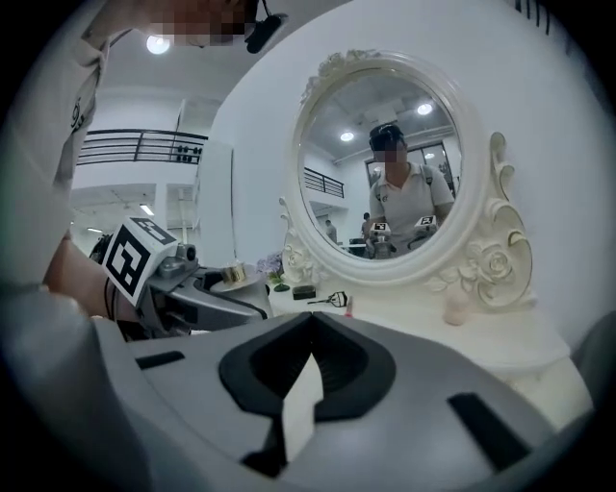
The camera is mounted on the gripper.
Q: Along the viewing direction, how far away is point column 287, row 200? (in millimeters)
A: 477mm
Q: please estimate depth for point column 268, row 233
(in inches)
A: 25.0in
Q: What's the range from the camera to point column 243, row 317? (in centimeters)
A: 11.9cm
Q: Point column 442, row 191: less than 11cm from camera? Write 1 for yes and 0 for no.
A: 0
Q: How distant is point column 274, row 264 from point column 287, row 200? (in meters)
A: 0.243m
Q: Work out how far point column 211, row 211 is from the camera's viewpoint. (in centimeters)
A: 86.9cm
